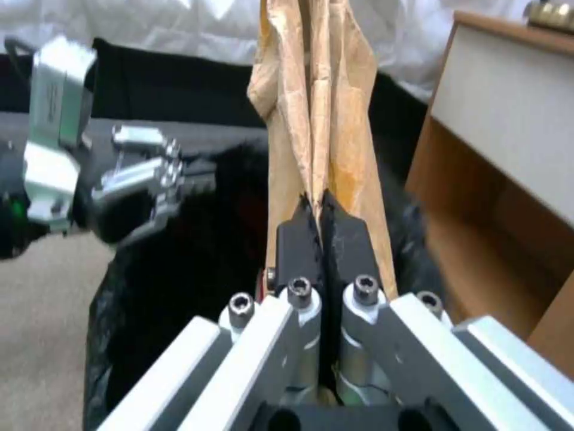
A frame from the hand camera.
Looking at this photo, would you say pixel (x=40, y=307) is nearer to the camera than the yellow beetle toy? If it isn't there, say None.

None

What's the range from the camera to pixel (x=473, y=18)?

0.557 m.

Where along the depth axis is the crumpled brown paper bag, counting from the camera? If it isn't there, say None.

0.133 m.

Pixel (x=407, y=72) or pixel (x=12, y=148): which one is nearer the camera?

Pixel (x=12, y=148).

